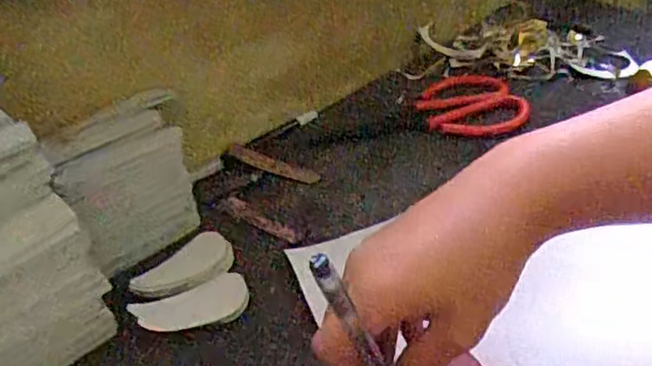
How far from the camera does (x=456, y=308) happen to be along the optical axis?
274 millimetres

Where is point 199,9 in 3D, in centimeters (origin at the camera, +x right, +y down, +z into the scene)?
(-10.4, -14.2, 49.8)

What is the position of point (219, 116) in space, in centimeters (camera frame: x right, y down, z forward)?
(-9.1, -5.7, 52.0)

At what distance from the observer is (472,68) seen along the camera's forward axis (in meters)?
0.614

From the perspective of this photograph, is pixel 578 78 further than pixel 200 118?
Yes

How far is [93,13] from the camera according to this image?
47.8cm

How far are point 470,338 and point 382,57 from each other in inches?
15.34

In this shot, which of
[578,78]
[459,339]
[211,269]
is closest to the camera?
[459,339]

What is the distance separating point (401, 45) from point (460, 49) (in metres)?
0.062

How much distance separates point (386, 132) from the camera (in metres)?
0.543

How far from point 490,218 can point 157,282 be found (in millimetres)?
229

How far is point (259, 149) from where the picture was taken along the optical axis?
1.718 feet

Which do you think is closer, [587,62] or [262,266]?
[262,266]

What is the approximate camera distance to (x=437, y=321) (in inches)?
10.83

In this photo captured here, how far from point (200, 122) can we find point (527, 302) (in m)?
0.298

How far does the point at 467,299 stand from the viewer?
0.273 metres

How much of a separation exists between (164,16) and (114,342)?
265mm

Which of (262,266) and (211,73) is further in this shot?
(211,73)

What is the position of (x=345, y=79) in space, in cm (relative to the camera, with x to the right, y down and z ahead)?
(1.9, -10.1, 59.4)

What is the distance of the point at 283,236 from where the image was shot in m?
0.449

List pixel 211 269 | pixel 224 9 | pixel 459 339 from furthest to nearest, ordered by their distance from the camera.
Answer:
pixel 224 9, pixel 211 269, pixel 459 339

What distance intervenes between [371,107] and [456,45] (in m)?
0.135

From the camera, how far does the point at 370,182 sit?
19.57 inches
